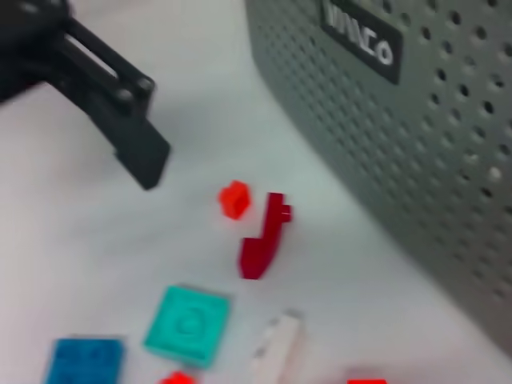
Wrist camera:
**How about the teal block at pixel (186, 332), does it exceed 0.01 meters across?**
yes

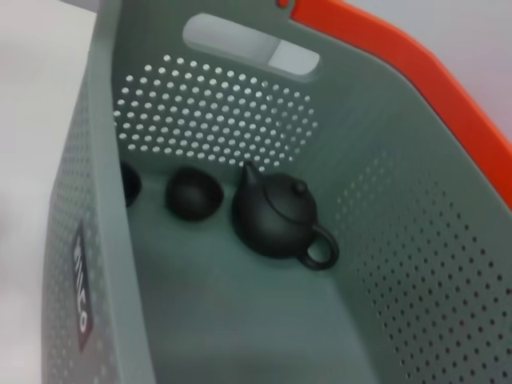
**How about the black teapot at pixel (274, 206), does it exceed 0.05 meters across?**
yes

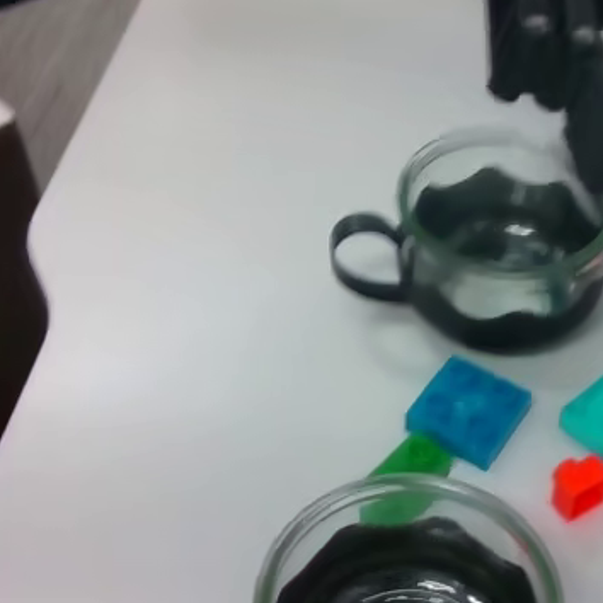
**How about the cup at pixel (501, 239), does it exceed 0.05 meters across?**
yes

